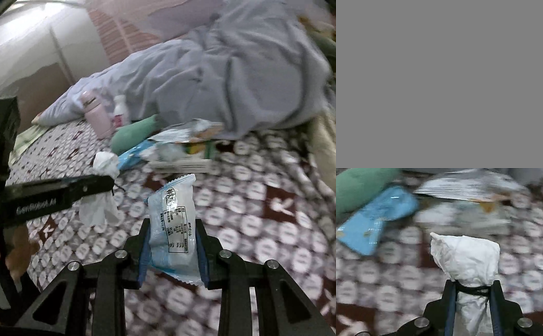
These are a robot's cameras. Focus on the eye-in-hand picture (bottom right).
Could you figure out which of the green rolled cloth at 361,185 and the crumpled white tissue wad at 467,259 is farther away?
The green rolled cloth.
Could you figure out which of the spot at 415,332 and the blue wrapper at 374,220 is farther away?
The blue wrapper at 374,220.
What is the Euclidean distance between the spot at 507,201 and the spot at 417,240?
Roughly 14.8 cm.
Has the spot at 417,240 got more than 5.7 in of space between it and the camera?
Yep.
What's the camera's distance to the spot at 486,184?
Roughly 21.1 cm.
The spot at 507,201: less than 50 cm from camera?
Yep.
